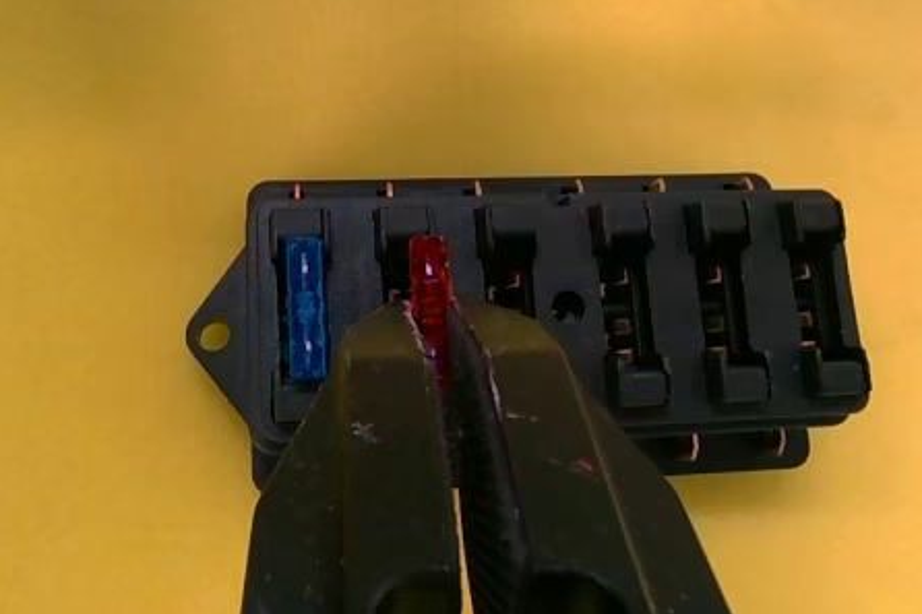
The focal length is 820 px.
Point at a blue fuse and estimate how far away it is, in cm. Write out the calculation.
Position in the image: (302, 311)
Opposite edges: (306, 236), (306, 383)
Apparent span = 383 − 236 = 147 px
True span ≈ 2.1 cm
Depth = focal length × true span ÷ apparent span = 820 × 2.1 ÷ 147 = 11.7 cm
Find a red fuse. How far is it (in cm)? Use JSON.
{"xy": [424, 275], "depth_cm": 11.4}
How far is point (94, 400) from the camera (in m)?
0.129
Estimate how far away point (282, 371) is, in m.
0.118
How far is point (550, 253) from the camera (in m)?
0.122
